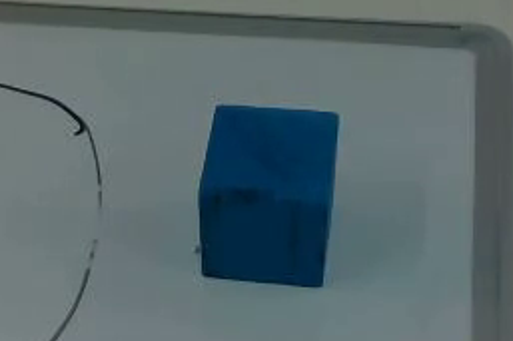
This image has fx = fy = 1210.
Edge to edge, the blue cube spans 5 centimetres.
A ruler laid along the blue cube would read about 7 centimetres.
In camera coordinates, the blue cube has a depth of 44 centimetres.
